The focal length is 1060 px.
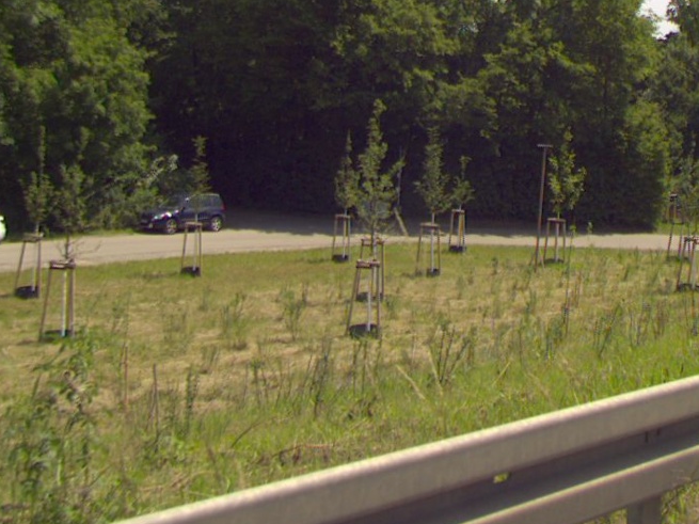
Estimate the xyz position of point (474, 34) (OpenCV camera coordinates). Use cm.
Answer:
(688, -1199, 5715)

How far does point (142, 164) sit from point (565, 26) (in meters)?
24.2

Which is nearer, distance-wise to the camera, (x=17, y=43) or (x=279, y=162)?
(x=17, y=43)

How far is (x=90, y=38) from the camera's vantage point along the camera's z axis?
151 ft

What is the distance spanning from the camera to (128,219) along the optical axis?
48.9m

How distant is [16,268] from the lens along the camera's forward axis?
37.3 m

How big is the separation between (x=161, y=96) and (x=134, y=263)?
17.8 metres

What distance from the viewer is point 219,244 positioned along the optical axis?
45430 millimetres

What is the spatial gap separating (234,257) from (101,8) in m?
17.6

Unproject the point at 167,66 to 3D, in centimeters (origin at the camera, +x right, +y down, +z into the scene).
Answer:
(-1062, -1098, 6161)

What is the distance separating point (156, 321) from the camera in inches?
1064

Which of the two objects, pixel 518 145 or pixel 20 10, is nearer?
pixel 20 10

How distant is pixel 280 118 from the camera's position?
58.1m

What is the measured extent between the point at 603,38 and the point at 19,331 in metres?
41.1

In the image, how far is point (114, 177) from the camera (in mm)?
50863

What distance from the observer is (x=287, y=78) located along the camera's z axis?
180 feet

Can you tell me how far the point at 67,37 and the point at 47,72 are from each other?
249cm

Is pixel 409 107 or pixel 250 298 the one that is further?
pixel 409 107

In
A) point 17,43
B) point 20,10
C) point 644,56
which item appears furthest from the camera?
point 644,56

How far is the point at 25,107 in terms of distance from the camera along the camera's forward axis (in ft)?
151

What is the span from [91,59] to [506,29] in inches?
933

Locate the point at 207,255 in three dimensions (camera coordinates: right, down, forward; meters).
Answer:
(-5.56, -0.31, 42.54)

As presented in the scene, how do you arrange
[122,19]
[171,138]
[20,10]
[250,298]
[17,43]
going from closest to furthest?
[250,298] < [20,10] < [17,43] < [122,19] < [171,138]
